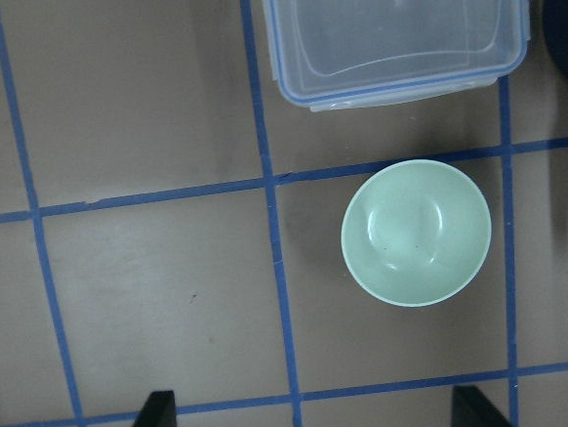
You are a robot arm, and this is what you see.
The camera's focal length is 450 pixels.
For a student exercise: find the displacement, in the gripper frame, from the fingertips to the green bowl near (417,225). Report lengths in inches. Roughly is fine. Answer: 5 inches right, 1 inch up and 12 inches forward from the fingertips.
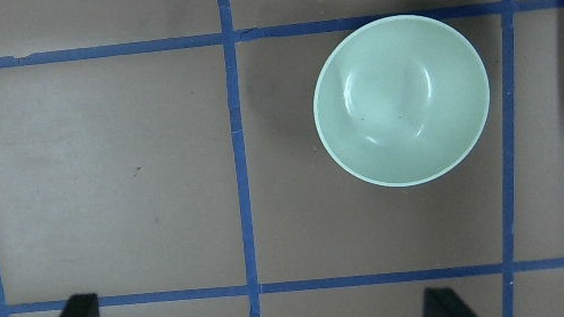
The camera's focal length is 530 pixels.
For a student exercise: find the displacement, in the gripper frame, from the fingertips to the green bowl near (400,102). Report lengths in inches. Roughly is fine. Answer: 6 inches right, 1 inch up and 12 inches forward from the fingertips.
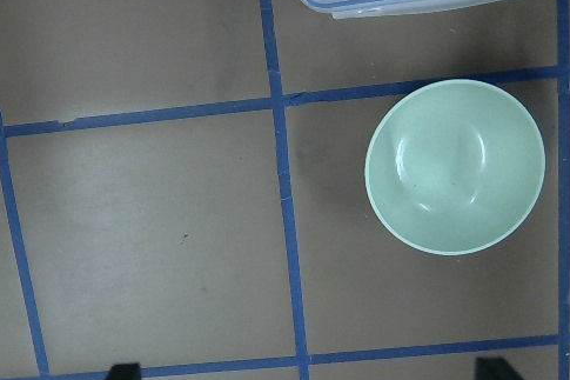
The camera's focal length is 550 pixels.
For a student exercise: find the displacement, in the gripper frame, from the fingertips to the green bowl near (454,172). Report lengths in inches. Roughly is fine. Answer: 6 inches right, 1 inch up and 12 inches forward from the fingertips.
